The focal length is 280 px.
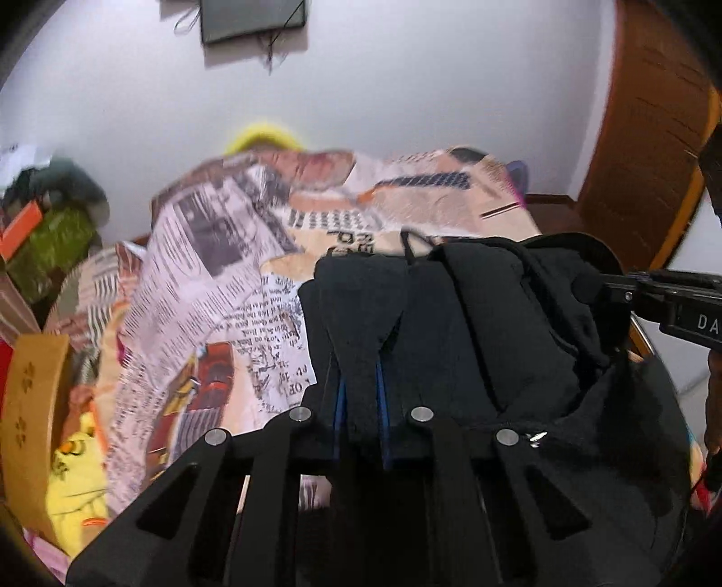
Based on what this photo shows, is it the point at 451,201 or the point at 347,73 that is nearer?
the point at 451,201

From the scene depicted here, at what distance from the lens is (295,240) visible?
0.382m

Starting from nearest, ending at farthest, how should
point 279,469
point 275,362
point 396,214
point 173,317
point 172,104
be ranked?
point 279,469 < point 275,362 < point 173,317 < point 396,214 < point 172,104

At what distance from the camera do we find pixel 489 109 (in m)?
1.079

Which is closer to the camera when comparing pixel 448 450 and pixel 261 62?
pixel 448 450

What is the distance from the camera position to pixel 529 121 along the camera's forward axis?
1141 millimetres

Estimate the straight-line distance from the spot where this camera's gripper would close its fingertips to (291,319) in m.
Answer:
0.167

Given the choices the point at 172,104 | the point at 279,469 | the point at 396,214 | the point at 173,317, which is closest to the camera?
the point at 279,469

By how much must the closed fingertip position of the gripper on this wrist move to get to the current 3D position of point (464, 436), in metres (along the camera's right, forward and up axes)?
(0.029, -0.063, -0.006)

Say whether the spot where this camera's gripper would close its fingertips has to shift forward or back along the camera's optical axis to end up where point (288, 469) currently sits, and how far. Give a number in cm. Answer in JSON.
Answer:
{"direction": "back", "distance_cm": 7.4}

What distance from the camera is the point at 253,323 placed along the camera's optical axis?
310mm

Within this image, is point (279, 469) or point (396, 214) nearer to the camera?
point (279, 469)

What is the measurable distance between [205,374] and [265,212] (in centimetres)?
24.6

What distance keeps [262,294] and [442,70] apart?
1252 mm

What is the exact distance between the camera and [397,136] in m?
1.140

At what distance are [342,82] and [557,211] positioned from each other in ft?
5.329

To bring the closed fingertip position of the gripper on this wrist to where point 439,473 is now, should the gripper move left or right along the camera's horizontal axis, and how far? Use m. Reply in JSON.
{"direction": "right", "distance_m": 0.019}

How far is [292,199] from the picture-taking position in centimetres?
42.8

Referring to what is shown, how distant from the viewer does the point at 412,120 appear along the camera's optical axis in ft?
3.576

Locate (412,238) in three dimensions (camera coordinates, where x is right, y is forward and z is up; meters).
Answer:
(0.080, 0.429, 0.083)

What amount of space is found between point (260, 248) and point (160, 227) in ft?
0.576

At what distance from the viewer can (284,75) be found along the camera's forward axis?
0.820m

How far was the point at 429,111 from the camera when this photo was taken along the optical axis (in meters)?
1.064

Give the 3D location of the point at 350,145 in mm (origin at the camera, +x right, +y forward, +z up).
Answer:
(-50, 1130, 658)

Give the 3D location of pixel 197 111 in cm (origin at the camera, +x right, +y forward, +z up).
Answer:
(-67.5, 81.1, 73.6)

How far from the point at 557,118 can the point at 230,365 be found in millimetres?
1951

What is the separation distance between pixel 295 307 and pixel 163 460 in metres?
0.253
